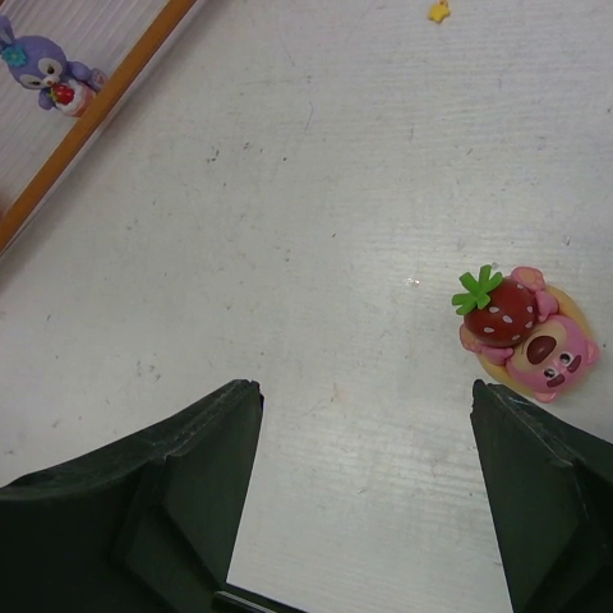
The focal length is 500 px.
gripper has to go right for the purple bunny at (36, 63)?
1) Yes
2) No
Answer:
2)
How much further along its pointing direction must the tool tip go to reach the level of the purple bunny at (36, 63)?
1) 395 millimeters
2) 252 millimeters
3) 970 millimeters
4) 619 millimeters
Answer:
2)
